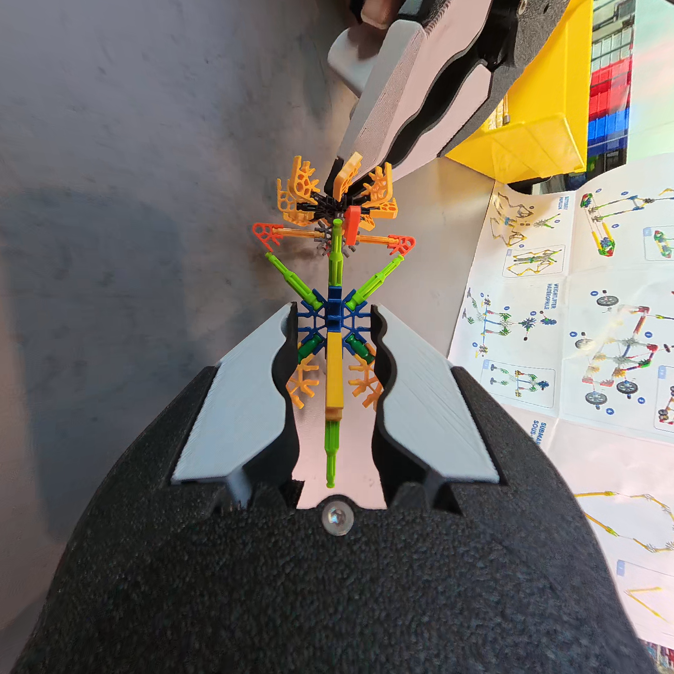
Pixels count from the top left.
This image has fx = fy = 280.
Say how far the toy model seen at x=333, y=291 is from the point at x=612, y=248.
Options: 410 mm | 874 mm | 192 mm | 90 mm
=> 410 mm
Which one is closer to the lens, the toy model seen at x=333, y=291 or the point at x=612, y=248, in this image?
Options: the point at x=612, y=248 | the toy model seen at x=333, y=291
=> the toy model seen at x=333, y=291
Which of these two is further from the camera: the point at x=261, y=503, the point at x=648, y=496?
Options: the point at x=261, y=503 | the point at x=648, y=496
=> the point at x=648, y=496
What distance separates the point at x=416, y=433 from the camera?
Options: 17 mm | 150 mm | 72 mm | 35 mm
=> 72 mm
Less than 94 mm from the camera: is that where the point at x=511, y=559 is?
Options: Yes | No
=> Yes
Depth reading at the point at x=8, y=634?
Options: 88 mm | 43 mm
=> 88 mm
